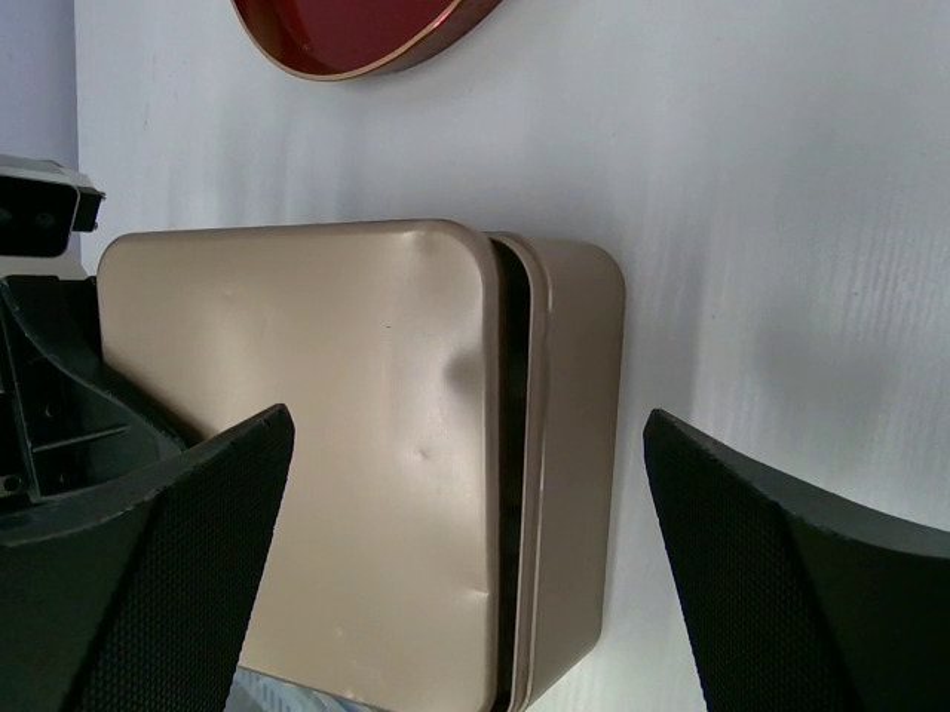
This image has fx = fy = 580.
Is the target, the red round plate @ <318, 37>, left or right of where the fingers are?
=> Left.
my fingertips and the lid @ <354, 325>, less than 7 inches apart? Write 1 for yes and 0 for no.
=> 1
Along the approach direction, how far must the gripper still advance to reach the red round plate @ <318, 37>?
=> 11 inches.
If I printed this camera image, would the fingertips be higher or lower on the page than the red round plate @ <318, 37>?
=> Lower.
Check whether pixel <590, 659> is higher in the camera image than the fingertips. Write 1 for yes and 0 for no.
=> 0.
